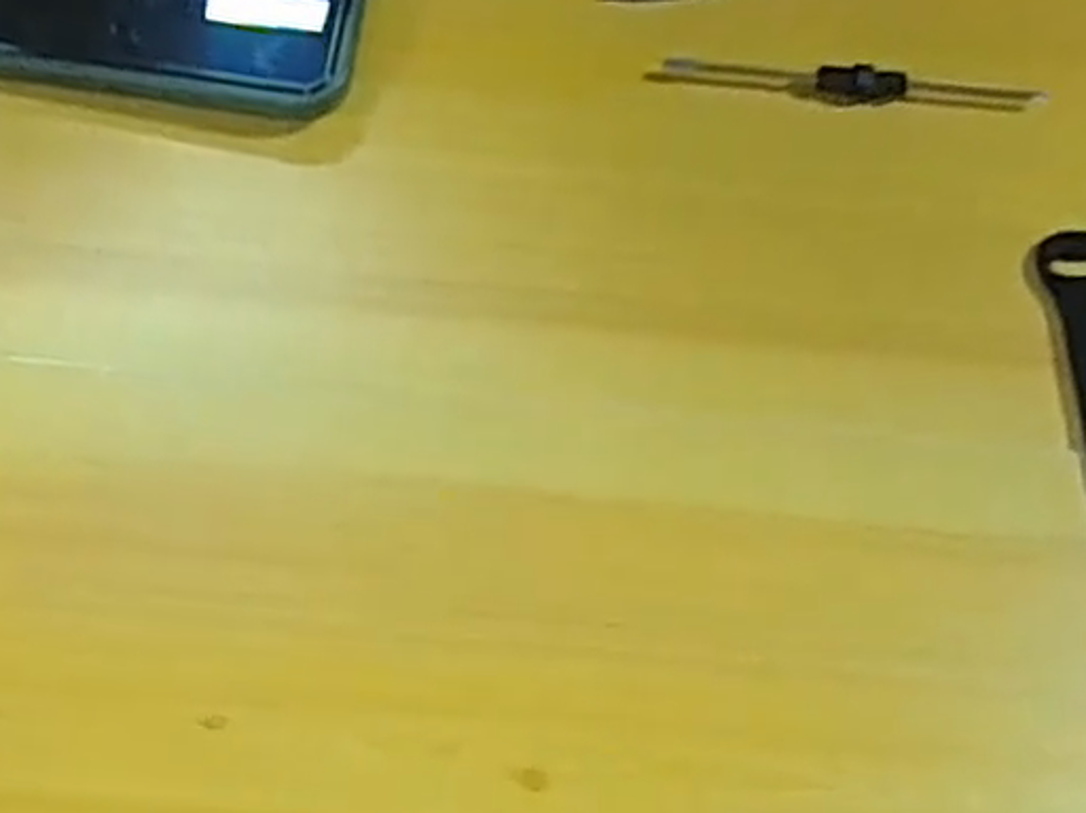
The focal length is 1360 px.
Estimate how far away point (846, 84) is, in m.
0.40
